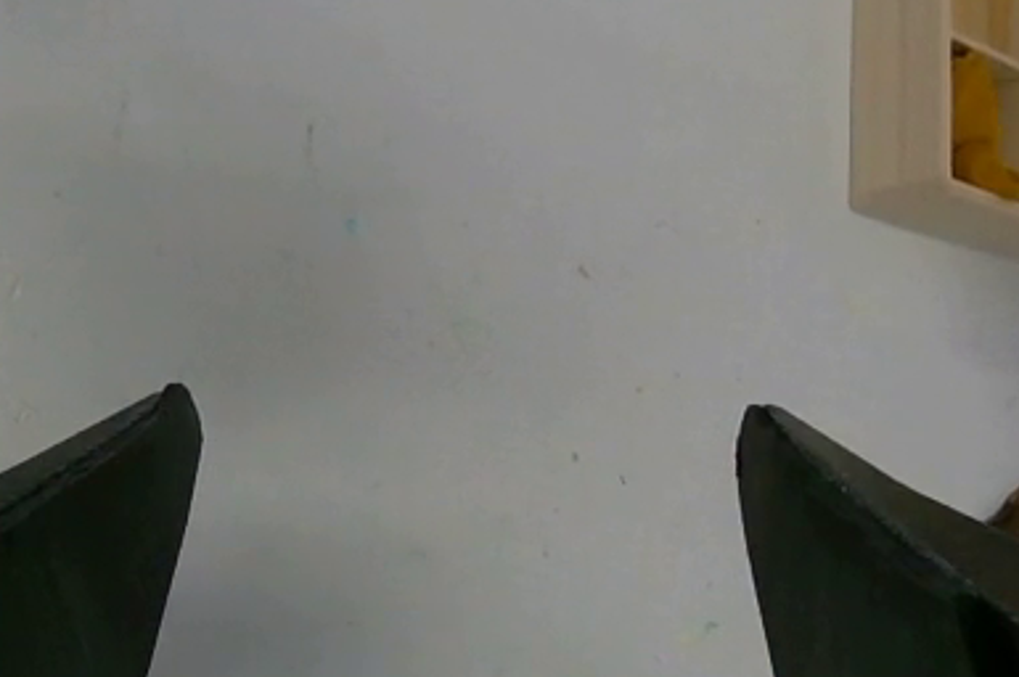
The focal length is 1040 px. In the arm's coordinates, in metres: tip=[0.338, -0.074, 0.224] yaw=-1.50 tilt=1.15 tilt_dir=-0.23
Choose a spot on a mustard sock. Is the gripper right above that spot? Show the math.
Mustard sock: at (977, 136)
Spot straight below the gripper: (120, 453)
Gap right in the image ≈ 0.375 m
Gap up in the image ≈ 0.163 m
Image right, in the arm's axes = (cos(yaw), sin(yaw)) = (cos(-1.50), sin(-1.50)) = (0.071, -0.997)
Image up, in the arm's axes = (-sin(yaw), cos(yaw)) = (0.997, 0.071)
Move = gap right * image right + gap up * image up = 0.375 * (0.071, -0.997) + 0.163 * (0.997, 0.071) = (0.189, -0.362) m
New position = tip + move = (0.338, -0.074) + (0.189, -0.362) = (0.527, -0.436) m
Distance to move = sqrt(0.189^2 + (-0.362)^2) = 0.408 m
Lined up (within 0.02 m)? 0.408 >= 0.02, so no
